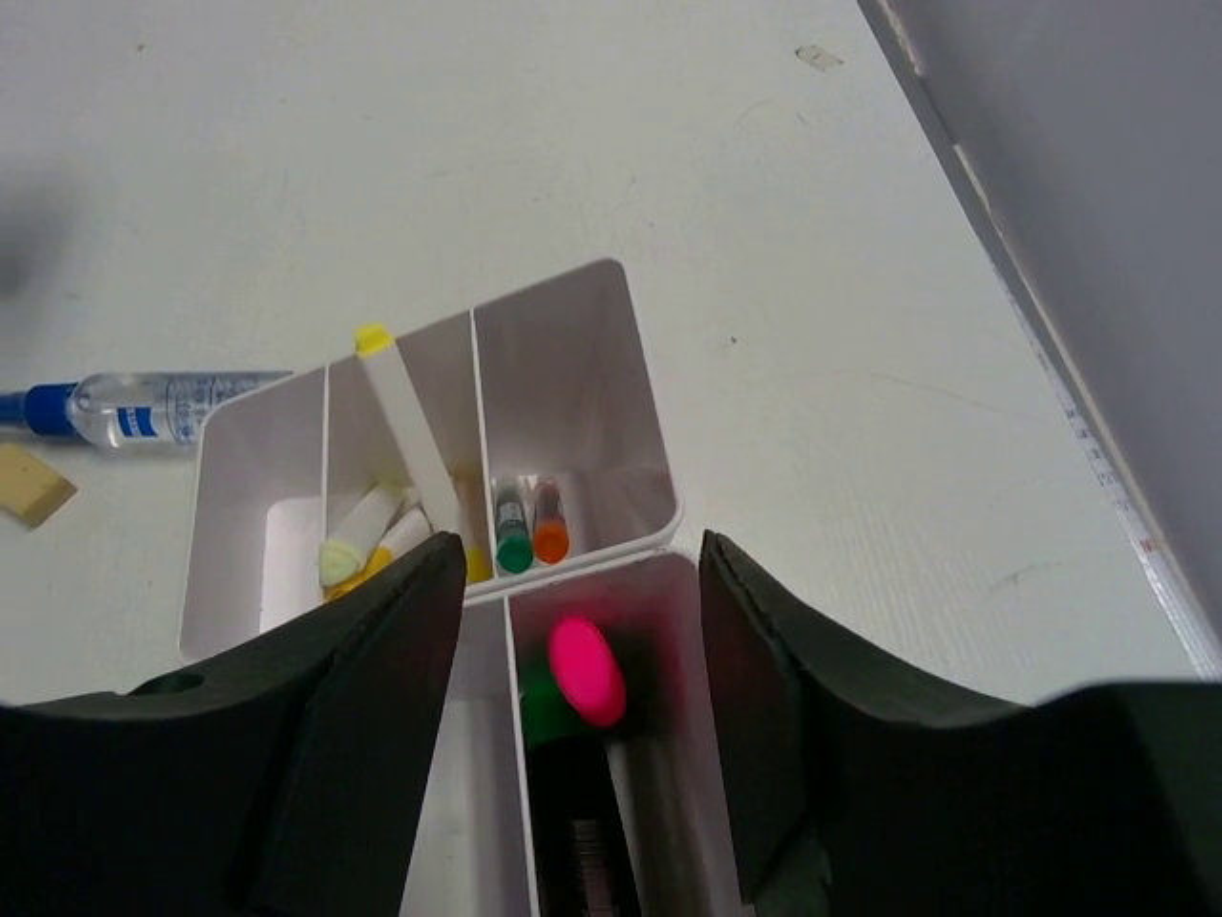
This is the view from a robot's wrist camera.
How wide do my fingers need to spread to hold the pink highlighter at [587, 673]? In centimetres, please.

1.6 cm.

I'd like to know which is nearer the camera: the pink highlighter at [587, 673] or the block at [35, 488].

The pink highlighter.

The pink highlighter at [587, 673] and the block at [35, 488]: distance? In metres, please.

0.258 m.

